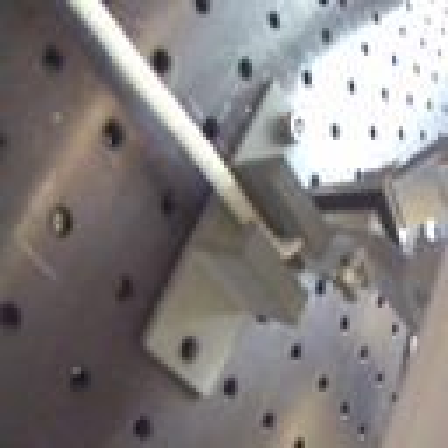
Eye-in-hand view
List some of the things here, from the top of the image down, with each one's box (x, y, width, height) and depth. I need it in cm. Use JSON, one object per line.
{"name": "white rod", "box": [66, 0, 235, 259], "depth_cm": 9.2}
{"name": "gray metal bracket", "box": [144, 84, 185, 312], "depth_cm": 11.3}
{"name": "metal screw", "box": [287, 112, 17, 32], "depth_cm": 14.0}

